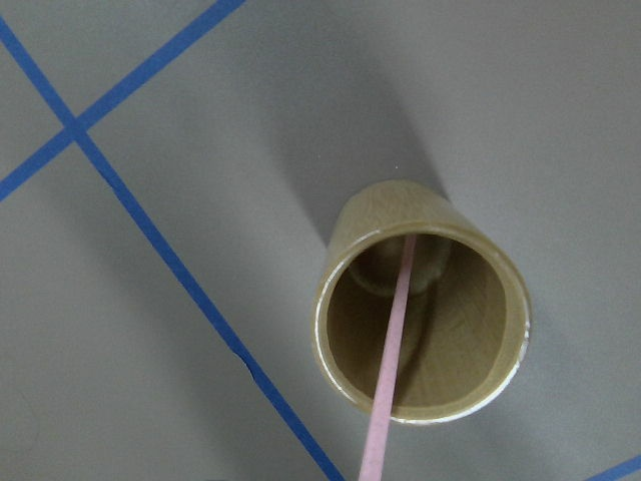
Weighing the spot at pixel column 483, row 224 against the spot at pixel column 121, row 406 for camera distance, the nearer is the spot at pixel column 483, row 224.
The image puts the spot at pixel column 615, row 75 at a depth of 260 mm.
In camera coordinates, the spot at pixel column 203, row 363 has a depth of 327 mm.
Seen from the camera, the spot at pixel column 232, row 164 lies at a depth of 293 mm.
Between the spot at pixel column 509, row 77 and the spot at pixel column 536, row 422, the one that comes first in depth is the spot at pixel column 509, row 77.
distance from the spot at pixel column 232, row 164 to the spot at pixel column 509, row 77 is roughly 172 mm
